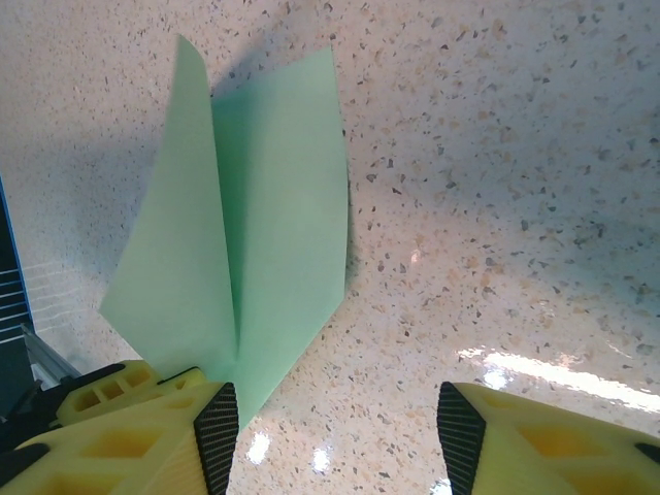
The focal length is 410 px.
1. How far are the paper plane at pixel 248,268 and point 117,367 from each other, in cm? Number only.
8.1
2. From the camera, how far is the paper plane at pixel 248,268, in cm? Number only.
21.5
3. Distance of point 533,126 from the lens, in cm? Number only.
11.3
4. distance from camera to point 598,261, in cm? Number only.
10.9
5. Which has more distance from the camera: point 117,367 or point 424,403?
point 117,367
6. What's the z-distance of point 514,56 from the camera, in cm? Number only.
11.3
